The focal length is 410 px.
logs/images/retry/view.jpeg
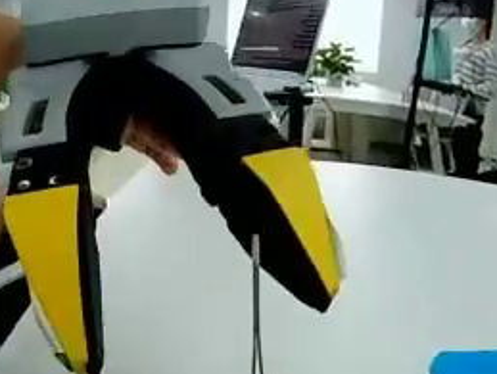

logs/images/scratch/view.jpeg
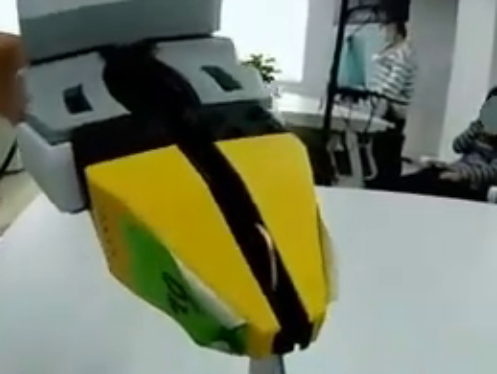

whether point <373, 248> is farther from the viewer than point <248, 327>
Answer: yes
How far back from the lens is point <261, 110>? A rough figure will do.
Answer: about 11 centimeters
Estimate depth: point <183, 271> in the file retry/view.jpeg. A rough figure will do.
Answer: about 33 centimeters
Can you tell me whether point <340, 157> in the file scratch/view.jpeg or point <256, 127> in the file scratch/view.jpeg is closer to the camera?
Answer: point <256, 127> in the file scratch/view.jpeg
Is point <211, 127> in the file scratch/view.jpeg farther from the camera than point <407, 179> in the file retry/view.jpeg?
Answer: no
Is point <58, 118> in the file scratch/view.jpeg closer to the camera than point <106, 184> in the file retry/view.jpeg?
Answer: yes
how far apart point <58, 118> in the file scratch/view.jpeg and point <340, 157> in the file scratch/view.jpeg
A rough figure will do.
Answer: about 227 centimeters
